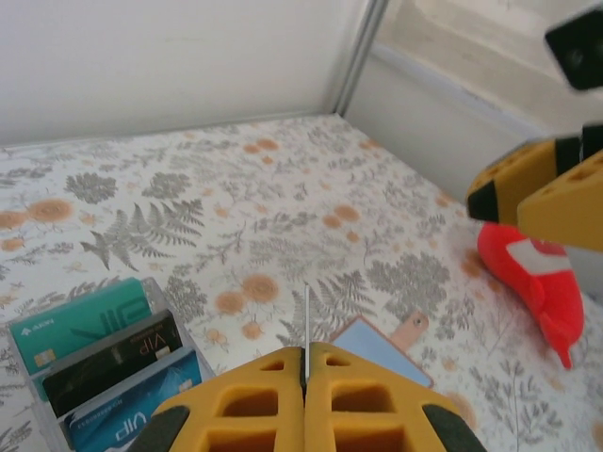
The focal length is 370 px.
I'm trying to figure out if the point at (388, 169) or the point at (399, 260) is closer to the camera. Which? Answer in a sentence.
Between the point at (388, 169) and the point at (399, 260), the lens is nearest to the point at (399, 260).
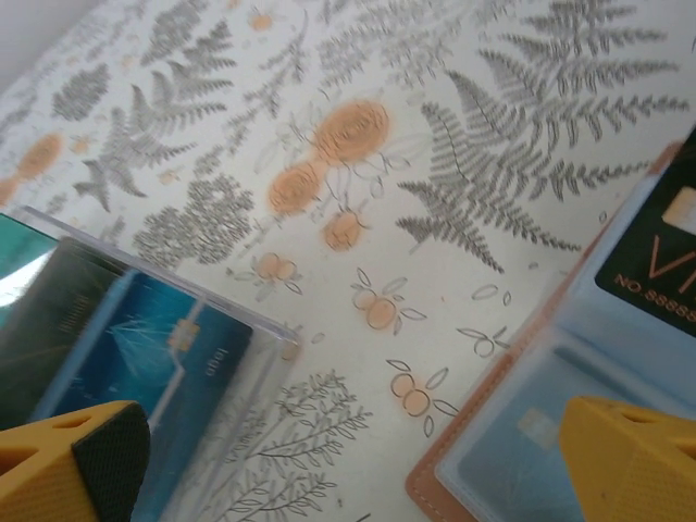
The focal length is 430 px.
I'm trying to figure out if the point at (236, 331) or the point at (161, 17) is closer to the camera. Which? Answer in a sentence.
Between the point at (236, 331) and the point at (161, 17), the lens is nearest to the point at (236, 331).
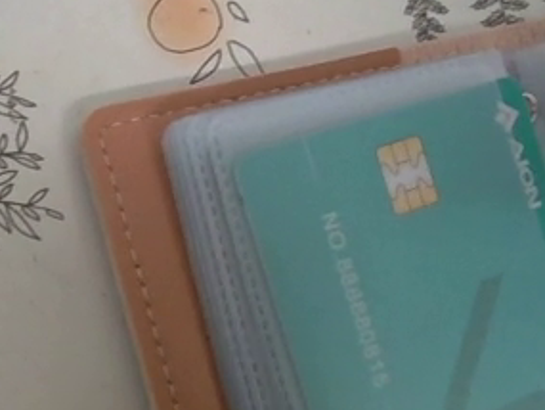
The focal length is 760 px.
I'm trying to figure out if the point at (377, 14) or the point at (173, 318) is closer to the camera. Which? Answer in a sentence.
Between the point at (377, 14) and the point at (173, 318), the lens is nearest to the point at (173, 318).
